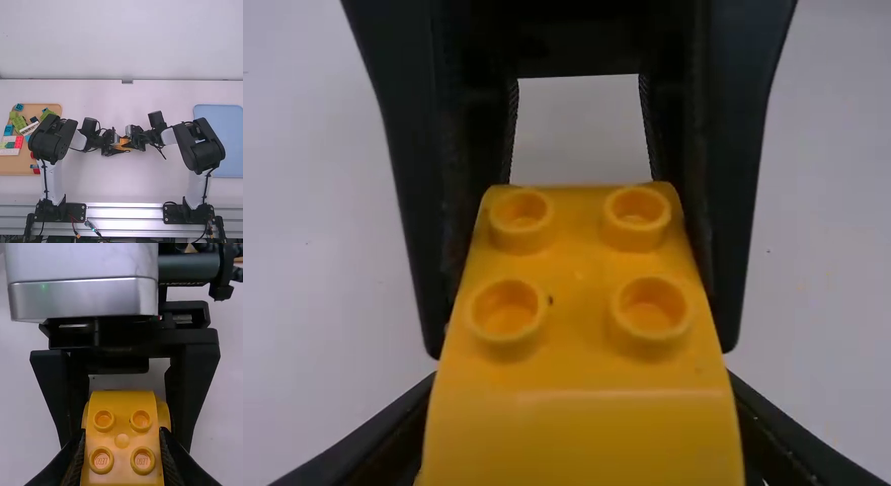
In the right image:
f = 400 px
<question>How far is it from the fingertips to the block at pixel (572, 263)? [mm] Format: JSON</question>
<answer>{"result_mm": 44}</answer>
